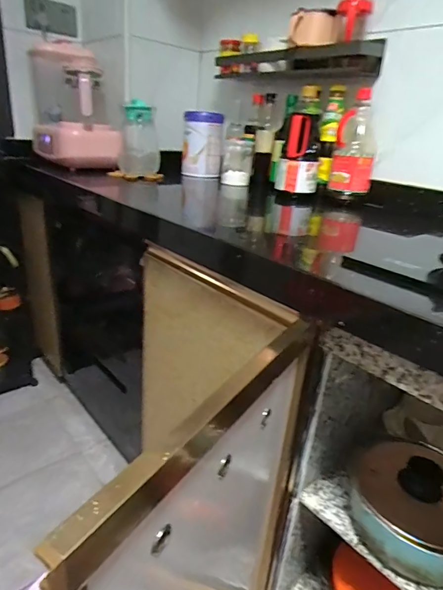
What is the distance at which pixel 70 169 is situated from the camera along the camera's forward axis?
1.17 m

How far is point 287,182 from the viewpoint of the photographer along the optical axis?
3.231 ft

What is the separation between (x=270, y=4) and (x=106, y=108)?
0.74 m

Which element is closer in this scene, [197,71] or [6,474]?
[6,474]

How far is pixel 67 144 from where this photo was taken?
1.14 metres

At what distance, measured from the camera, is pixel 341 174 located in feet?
3.08

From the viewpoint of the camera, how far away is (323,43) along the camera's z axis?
94.7 centimetres

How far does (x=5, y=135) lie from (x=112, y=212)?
0.44 meters

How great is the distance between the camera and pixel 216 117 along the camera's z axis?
1.25 m

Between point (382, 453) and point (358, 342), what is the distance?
0.903 feet

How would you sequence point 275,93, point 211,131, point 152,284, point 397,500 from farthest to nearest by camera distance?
point 211,131 → point 275,93 → point 152,284 → point 397,500

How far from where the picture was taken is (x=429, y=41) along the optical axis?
863mm

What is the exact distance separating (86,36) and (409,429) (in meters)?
1.57

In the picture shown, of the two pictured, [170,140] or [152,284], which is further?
[170,140]

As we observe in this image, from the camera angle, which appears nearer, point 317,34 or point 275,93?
point 317,34

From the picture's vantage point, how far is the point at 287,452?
0.60m

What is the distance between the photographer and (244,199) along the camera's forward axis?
1.22 m

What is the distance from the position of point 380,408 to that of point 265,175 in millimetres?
739

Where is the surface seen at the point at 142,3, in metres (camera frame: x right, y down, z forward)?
(-0.240, -0.883, 1.199)

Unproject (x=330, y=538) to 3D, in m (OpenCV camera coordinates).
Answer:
(0.213, 0.479, 0.777)

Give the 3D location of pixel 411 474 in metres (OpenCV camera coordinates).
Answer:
(0.290, 0.275, 0.605)

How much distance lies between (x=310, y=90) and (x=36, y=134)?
862 mm

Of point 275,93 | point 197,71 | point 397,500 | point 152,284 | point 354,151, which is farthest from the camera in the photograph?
point 197,71
